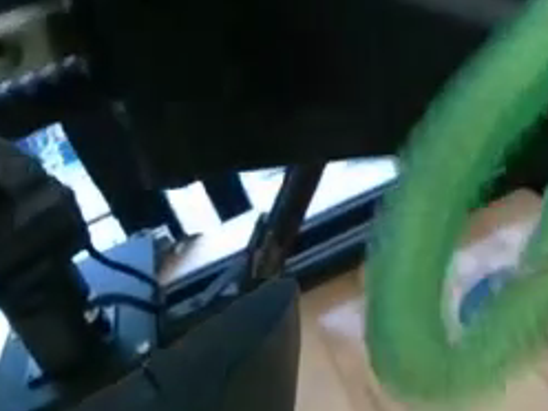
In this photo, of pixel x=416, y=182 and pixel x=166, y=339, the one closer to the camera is pixel x=416, y=182.
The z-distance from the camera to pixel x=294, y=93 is 114 mm.
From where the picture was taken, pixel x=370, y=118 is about 107 mm away.
